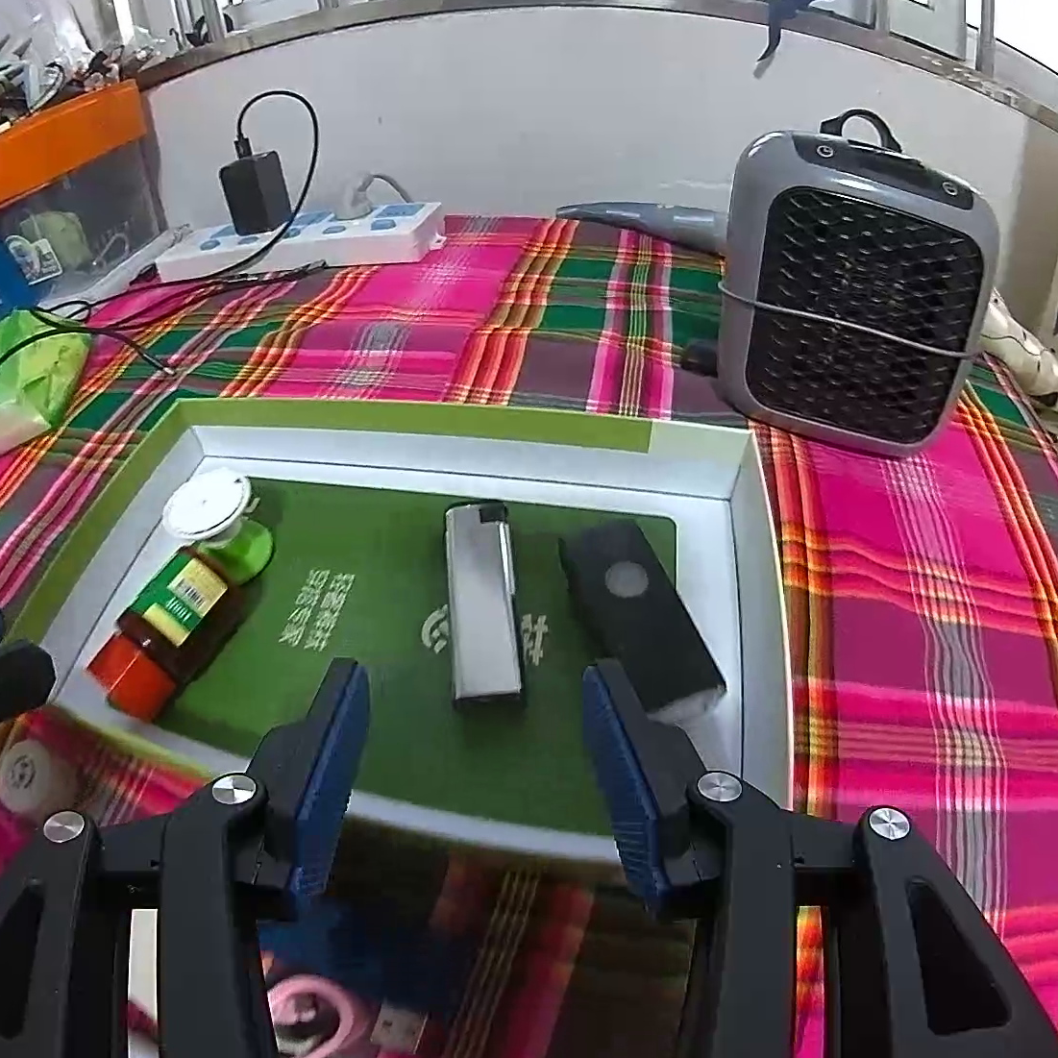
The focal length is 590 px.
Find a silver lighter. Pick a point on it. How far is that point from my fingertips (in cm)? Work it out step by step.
Where the fingertips would meet: at (475, 690), depth ~ 12.9 cm
Silver lighter: at (481, 603), depth ~ 18.2 cm
Forward = object depth - fingertip depth = 18.2 - 12.9 = 5.3 cm
Right of the fingertips ~ 0.2 cm
Down from the fingertips ~ -1.3 cm
Straight-line distance = sqrt(forward**2 + right**2 + down**2) = sqrt(5.3**2 + 0.2**2 + (-1.3)**2) = 5.5 cm
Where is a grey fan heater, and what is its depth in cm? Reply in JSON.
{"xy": [854, 286], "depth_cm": 17.4}
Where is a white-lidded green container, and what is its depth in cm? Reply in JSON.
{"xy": [210, 507], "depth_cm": 19.1}
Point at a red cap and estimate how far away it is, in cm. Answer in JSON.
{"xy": [133, 676], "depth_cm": 15.5}
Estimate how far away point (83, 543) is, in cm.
19.1
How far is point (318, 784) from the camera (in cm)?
8.1
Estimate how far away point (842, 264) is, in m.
0.171
